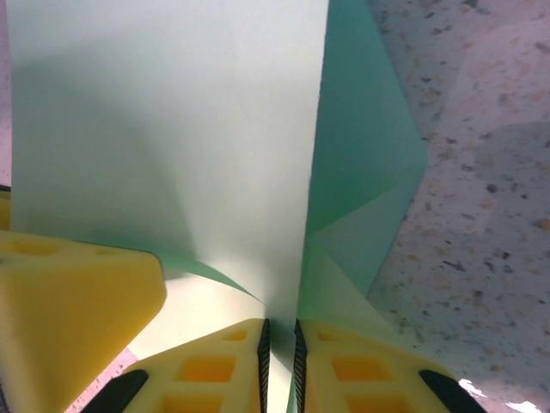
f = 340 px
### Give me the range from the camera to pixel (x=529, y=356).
0.084 meters.

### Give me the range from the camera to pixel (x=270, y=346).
0.089 meters.

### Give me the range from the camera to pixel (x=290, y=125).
0.077 meters.

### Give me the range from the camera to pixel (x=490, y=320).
0.089 meters.

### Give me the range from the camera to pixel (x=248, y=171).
0.084 meters.

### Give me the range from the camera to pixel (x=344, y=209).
0.102 meters.

